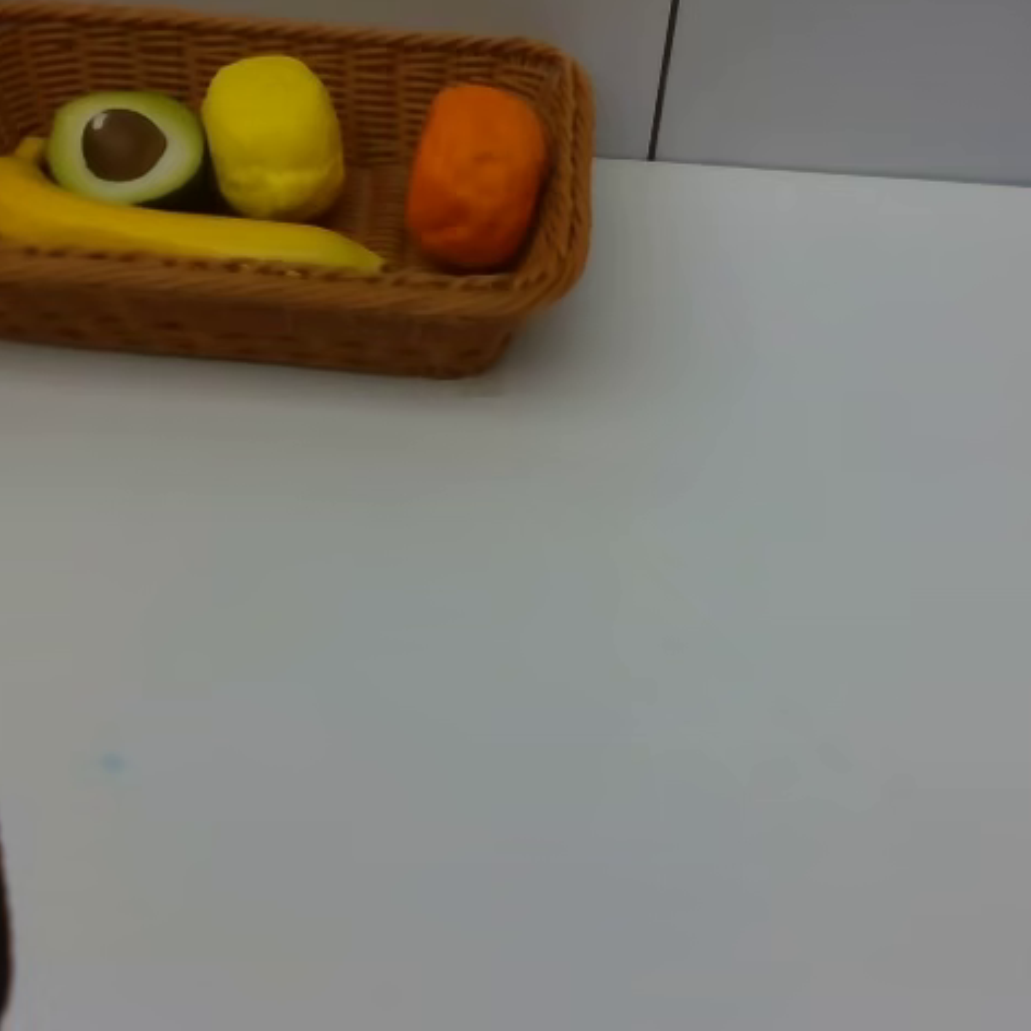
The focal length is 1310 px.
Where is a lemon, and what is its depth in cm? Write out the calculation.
Location: (269, 114)
Edges: (255, 57), (294, 219)
Size in pixels = √((294 - 255)² + (219 - 57)²) = 167 px
Actual size ≈ 7.3 cm
Distance from the camera = focal length × actual size / size in pixels = 1310 × 7.3 / 167 = 57.3 cm
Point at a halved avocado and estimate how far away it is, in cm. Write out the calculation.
Location: (125, 147)
Edges: (46, 149), (204, 149)
Size in pixels = 204 - 46 = 158 px
Actual size ≈ 6.9 cm
Distance from the camera = focal length × actual size / size in pixels = 1310 × 6.9 / 158 = 57.2 cm
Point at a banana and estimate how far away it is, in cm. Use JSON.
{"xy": [18, 206], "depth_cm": 54.2}
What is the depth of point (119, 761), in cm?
42.7
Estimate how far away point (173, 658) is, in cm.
45.5
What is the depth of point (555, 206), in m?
0.540
